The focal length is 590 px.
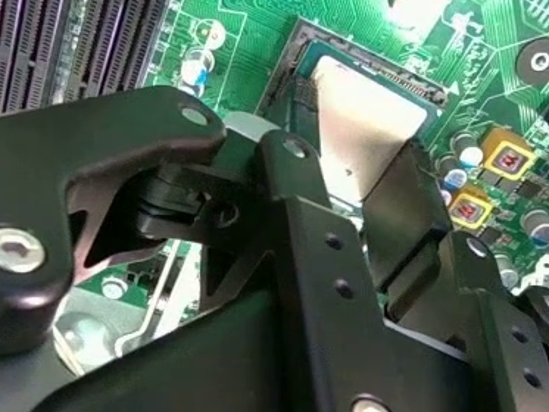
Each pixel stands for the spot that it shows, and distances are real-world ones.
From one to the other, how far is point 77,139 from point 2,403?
0.137 feet

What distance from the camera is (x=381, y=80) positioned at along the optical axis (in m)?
0.14

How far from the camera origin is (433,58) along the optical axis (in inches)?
5.75

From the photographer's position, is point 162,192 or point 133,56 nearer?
point 162,192

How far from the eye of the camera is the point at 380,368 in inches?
2.92

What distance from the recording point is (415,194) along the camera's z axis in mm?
139

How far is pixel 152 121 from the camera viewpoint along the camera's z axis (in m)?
0.10

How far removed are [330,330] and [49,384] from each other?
3.5cm

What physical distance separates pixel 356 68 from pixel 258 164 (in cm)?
4.5

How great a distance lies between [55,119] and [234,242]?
39 millimetres

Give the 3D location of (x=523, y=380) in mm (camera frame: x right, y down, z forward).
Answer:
(38, 27, 86)

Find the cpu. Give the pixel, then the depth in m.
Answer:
(359, 127), 0.150 m

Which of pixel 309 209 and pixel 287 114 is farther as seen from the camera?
pixel 287 114

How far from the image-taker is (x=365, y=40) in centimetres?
14.4

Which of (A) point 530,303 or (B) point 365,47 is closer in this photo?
(A) point 530,303

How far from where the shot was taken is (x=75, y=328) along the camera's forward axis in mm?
213

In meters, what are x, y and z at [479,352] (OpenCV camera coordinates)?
(0.034, 0.024, 0.093)

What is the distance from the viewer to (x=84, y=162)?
0.288 ft
